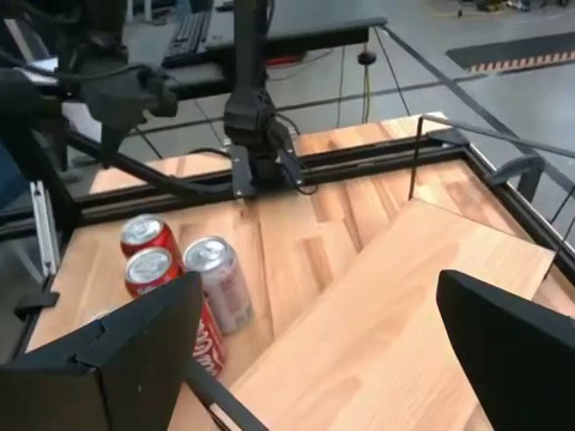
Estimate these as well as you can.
1. Horizontally, is the gripper to the left or right of the red can at [153, 268] in the frame? Format: JSON
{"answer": "right"}
2. In the photo, which way is away from the plank at [319, 383] for the gripper, vertically speaking? Format: JSON
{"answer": "up"}
3. For a robot that picked up the red can at [153, 268], which way would it carry it to reach the plank at [319, 383], left or right in the frame? Format: JSON
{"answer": "right"}
4. Hey, in this wrist-cam shot, is the plank at [319, 383] down or up from the red can at [153, 268]? Format: JSON
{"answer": "down"}
